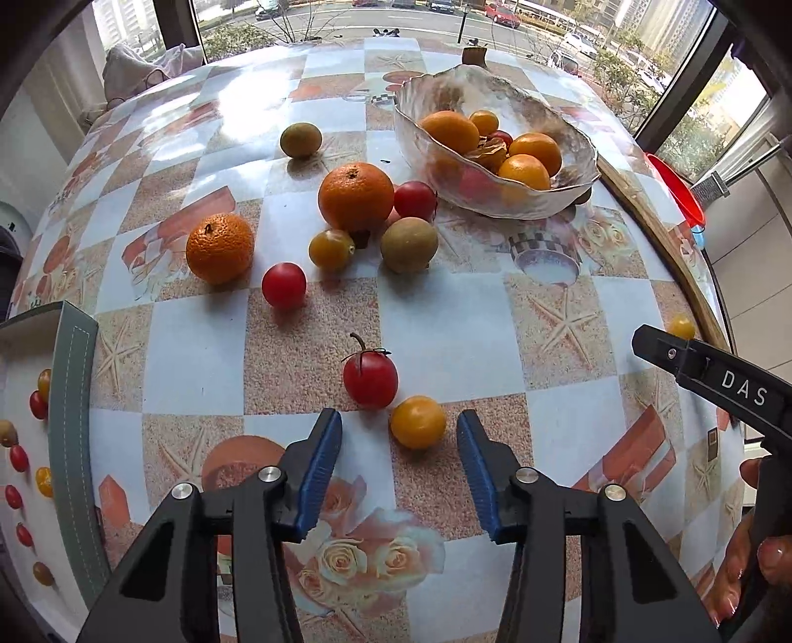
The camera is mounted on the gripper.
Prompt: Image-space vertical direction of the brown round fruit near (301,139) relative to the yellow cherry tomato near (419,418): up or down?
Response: up

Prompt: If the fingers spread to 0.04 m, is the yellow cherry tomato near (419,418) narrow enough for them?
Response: yes

